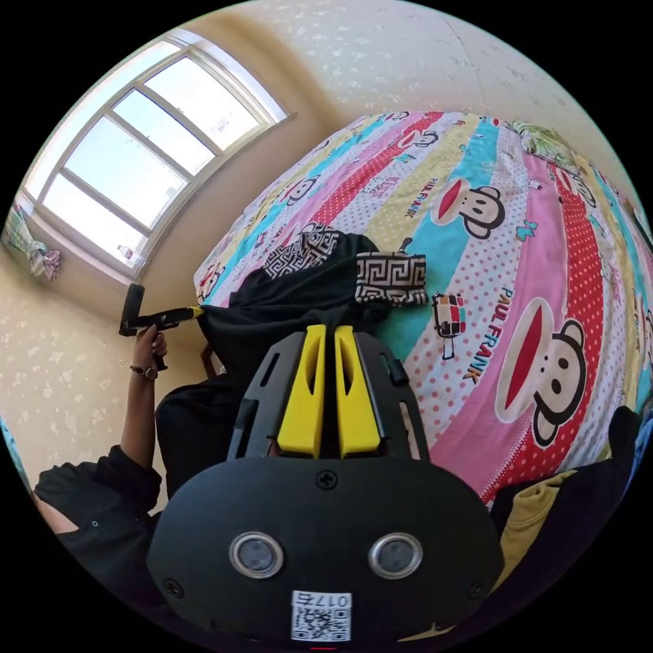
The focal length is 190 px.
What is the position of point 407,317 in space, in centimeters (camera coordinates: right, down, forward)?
(13.2, -2.3, 28.2)

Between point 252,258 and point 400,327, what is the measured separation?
0.547 m

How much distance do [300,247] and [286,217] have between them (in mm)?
265

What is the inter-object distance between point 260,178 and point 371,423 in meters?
1.585

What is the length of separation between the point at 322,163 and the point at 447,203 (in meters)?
0.680

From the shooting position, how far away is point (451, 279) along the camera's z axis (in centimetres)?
27.0

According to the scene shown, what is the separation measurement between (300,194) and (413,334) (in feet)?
2.247

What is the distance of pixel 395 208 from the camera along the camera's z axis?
372 millimetres

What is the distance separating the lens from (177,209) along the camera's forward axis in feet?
3.074

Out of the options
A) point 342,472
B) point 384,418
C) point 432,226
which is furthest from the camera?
point 432,226

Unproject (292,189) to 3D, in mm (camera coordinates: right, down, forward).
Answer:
(-138, -619, 681)

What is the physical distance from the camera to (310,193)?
1.934 feet

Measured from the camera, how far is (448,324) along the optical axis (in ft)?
0.826

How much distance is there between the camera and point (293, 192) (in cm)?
66.3

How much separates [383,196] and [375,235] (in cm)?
15.2

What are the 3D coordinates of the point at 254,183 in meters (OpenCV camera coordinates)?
(-0.500, -1.058, 1.059)

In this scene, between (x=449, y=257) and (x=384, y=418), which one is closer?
(x=384, y=418)

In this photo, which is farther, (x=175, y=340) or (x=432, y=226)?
(x=175, y=340)

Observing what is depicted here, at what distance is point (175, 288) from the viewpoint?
1113 millimetres

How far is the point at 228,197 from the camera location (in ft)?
3.341

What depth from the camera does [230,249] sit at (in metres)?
0.723

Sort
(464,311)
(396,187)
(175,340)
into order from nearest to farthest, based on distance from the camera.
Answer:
(464,311) < (396,187) < (175,340)

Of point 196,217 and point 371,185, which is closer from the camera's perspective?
point 371,185
